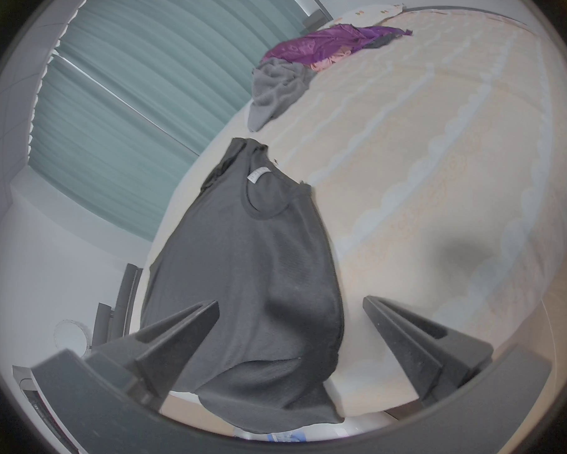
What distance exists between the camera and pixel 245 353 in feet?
0.367

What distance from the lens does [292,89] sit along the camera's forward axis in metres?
0.289

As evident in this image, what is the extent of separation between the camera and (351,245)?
107 millimetres

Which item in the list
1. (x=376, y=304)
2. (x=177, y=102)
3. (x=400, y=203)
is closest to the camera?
(x=376, y=304)

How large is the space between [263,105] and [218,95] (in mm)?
1279

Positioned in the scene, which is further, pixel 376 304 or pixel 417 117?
pixel 417 117

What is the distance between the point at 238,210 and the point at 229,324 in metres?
0.147

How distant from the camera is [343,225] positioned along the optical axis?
4.62 inches

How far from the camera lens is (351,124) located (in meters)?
0.159

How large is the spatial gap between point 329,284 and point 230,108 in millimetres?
1653

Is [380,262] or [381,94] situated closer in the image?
[380,262]

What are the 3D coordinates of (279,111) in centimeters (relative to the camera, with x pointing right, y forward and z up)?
(-1.1, 31.3, 25.6)

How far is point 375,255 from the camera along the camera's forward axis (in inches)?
3.66

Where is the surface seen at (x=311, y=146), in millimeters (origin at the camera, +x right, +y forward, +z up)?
(35, 190, 102)

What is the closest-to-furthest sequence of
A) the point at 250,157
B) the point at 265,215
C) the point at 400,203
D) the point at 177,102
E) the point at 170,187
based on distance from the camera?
the point at 400,203 → the point at 265,215 → the point at 250,157 → the point at 177,102 → the point at 170,187

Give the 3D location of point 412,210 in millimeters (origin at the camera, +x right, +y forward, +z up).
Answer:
(83, 86, 10)

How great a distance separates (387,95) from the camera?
0.448 ft

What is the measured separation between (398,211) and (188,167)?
1885 millimetres

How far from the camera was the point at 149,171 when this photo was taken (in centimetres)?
140.4

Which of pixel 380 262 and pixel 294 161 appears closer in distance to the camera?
pixel 380 262

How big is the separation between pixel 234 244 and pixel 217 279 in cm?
4.9

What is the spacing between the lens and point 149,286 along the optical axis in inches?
16.55

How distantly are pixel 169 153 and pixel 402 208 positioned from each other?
191.0 centimetres
